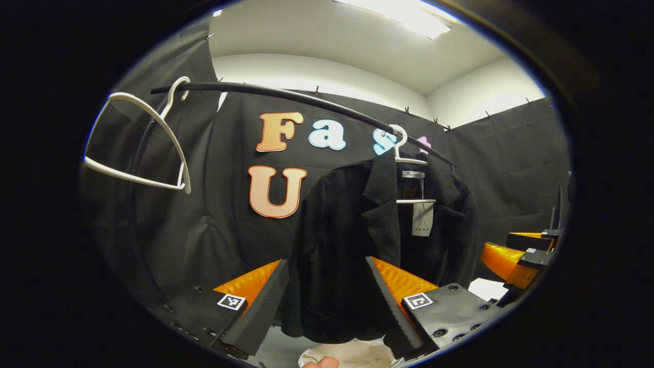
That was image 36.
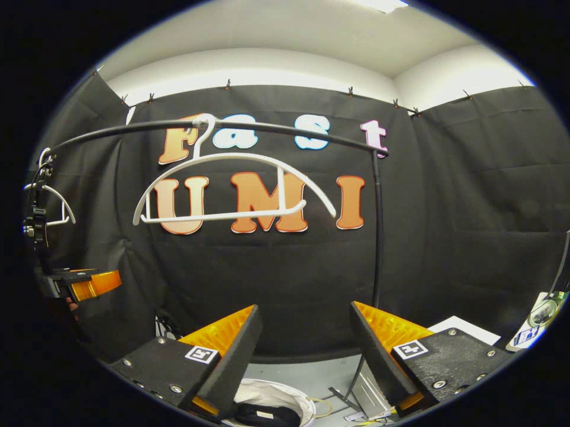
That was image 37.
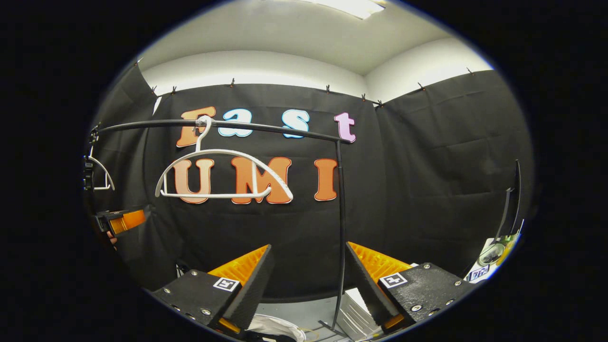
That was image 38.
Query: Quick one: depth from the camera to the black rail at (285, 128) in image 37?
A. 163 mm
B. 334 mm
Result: B.
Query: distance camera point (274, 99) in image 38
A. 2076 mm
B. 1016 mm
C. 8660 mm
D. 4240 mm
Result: B.
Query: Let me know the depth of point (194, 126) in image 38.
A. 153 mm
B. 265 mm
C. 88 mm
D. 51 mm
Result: B.
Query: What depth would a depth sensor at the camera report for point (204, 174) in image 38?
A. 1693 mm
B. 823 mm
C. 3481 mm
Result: B.
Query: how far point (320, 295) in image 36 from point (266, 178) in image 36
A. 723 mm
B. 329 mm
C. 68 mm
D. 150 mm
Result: A.
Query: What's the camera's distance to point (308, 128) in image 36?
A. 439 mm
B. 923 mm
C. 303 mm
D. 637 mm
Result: B.
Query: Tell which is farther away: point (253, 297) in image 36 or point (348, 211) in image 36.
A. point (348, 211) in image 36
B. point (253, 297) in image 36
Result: A.
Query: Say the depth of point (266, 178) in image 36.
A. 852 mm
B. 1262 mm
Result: A.
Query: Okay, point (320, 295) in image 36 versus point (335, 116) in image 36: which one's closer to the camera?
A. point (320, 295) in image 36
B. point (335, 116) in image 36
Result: A.
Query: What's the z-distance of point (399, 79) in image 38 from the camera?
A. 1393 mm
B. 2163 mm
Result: A.
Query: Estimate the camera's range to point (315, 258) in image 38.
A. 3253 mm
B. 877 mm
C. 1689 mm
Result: B.
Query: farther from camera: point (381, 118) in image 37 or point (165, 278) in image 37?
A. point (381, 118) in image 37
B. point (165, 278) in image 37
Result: A.
